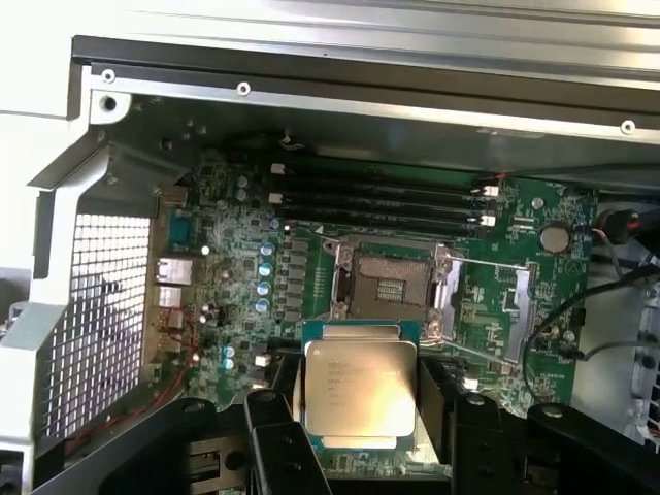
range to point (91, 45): 15 centimetres.
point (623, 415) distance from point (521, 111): 30 centimetres.
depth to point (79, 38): 15 centimetres.
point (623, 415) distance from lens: 32 centimetres.
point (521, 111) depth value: 14 centimetres.
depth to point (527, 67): 31 centimetres.
